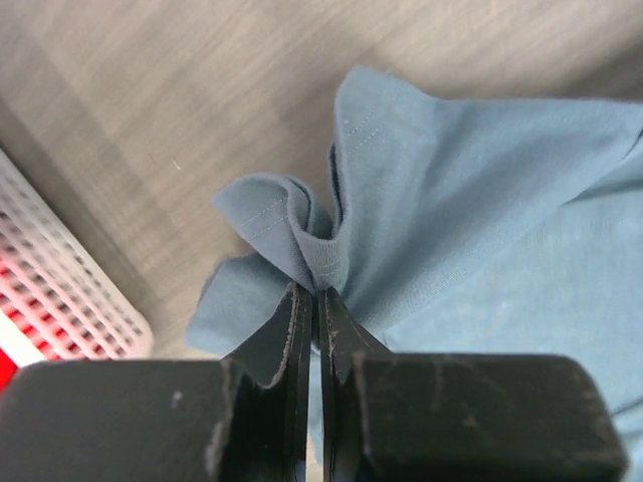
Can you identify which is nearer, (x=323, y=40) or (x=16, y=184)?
(x=323, y=40)

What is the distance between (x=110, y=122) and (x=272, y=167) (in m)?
0.109

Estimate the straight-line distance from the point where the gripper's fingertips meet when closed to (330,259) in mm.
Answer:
22

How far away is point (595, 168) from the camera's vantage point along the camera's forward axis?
150mm

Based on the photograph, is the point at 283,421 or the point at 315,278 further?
the point at 315,278

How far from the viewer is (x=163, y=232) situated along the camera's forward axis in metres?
0.268

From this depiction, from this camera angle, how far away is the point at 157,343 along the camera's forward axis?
308mm

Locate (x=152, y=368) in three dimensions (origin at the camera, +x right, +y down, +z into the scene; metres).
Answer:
(-0.015, 0.011, 0.034)

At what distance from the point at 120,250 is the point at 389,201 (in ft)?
0.683

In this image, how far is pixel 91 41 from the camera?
0.229 metres

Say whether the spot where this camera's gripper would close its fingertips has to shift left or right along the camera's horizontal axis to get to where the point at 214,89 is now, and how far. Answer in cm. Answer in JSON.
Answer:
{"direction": "left", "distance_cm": 5.9}

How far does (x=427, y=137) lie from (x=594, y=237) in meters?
0.089

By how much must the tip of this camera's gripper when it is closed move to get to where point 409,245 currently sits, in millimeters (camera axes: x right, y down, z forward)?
(41, -17, 24)

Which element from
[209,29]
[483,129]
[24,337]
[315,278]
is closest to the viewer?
[315,278]

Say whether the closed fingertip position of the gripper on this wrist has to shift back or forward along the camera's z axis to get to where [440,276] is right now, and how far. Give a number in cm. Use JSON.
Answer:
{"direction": "forward", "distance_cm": 2.0}

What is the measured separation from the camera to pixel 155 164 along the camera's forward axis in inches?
9.86

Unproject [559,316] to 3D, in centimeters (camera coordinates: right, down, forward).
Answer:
(11.9, 3.7, 19.7)

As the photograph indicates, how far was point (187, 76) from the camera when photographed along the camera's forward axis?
0.740 feet

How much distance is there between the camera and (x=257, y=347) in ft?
0.275

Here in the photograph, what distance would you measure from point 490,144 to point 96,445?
0.548 feet

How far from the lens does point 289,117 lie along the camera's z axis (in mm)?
224

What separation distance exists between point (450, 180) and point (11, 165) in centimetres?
27.6

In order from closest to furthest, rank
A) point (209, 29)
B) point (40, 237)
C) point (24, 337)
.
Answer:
1. point (24, 337)
2. point (209, 29)
3. point (40, 237)

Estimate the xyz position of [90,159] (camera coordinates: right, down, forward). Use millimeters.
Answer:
(-153, -56, 258)

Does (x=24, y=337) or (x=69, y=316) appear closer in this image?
(x=24, y=337)

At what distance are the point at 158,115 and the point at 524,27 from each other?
205mm

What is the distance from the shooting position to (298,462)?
8.0 centimetres
